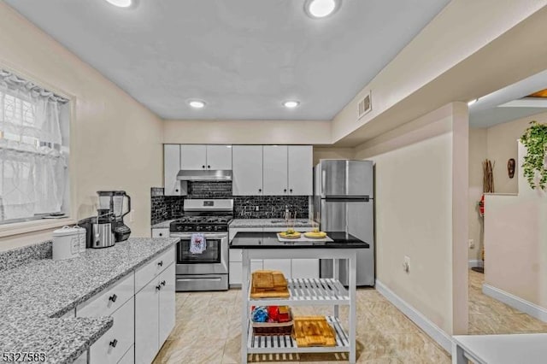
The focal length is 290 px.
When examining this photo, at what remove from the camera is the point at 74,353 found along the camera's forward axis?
87 centimetres

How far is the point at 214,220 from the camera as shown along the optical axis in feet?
13.4

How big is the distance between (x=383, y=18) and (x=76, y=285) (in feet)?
7.47

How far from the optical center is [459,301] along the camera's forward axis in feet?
7.77

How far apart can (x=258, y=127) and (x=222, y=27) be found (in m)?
2.51

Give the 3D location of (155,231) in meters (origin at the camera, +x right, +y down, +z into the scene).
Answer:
(-1.57, 0.66, 3.85)

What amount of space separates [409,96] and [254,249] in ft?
5.55

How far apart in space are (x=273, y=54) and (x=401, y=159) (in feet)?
6.34

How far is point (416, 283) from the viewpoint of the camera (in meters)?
2.93

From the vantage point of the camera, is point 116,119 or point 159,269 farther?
point 116,119

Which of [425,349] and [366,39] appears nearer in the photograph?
[366,39]

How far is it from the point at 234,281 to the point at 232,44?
9.97 feet

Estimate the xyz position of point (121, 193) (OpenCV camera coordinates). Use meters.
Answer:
(-1.36, 0.10, 2.57)

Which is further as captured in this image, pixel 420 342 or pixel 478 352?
pixel 420 342

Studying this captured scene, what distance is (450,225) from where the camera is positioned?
241 cm

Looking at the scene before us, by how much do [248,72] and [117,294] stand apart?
6.57ft

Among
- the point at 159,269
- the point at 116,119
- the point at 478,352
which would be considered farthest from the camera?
the point at 116,119

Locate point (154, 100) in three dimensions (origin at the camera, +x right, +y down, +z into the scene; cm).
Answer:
(-141, -96, 340)

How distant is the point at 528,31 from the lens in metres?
1.30

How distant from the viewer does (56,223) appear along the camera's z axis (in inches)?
80.9

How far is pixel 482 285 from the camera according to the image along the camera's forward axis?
3.90 metres

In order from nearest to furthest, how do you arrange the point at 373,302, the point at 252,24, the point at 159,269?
the point at 252,24, the point at 159,269, the point at 373,302

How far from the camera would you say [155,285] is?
219 centimetres
